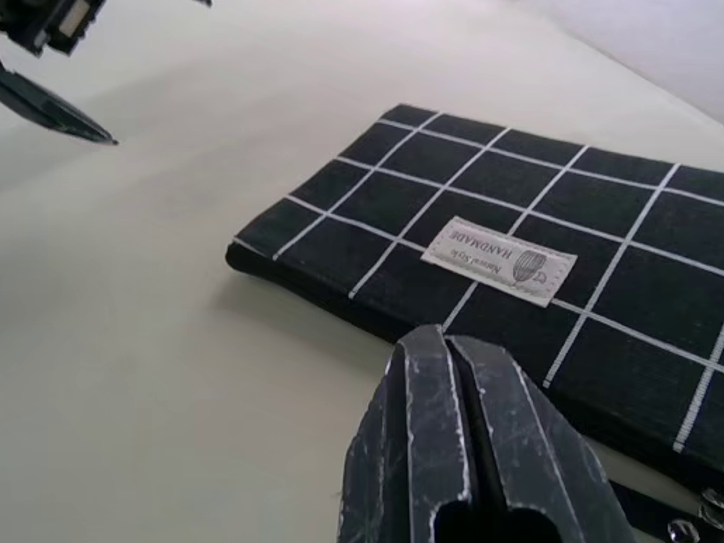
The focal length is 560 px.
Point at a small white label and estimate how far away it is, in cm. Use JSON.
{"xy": [527, 272], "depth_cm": 19.9}
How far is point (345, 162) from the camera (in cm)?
26.0
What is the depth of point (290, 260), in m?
0.218
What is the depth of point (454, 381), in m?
0.074
